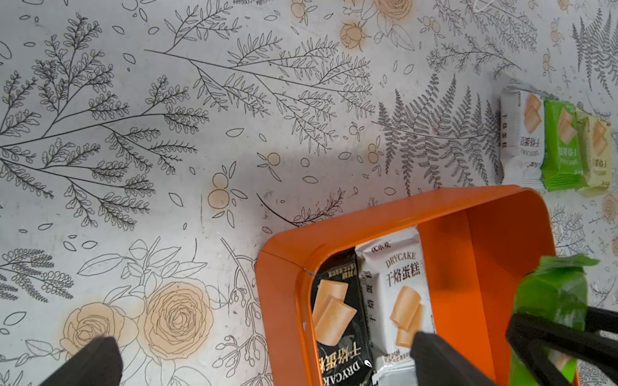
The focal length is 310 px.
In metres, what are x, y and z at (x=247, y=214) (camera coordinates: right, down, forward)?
(-0.038, 0.012, 0.189)

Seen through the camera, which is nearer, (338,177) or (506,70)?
(338,177)

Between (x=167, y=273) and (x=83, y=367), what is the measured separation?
9.4cm

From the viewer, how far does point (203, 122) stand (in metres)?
0.176

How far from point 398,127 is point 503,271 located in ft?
0.417

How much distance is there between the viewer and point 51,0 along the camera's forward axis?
0.136m

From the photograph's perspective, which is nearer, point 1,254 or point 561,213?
point 1,254

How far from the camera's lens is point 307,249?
0.513 feet

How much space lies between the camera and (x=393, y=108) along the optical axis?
0.816 feet

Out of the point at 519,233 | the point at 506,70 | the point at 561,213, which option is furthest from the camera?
the point at 561,213

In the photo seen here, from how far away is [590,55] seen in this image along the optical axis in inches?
15.46

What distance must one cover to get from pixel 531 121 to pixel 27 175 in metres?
0.370

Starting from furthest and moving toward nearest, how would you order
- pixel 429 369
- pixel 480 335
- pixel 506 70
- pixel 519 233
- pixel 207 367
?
pixel 506 70 > pixel 480 335 > pixel 519 233 > pixel 207 367 > pixel 429 369

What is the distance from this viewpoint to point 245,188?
188mm

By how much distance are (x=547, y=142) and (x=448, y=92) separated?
0.114 m

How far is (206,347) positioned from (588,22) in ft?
1.628

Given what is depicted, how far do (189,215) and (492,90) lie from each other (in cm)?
28.4

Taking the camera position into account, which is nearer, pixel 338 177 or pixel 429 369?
pixel 429 369

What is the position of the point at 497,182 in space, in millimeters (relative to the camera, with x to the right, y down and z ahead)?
(160, -10, 307)

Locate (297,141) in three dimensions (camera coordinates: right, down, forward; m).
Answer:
(-0.009, -0.032, 0.207)

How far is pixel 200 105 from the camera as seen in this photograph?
175 millimetres

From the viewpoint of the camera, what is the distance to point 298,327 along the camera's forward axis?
5.80 inches

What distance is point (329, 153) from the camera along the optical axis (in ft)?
0.719
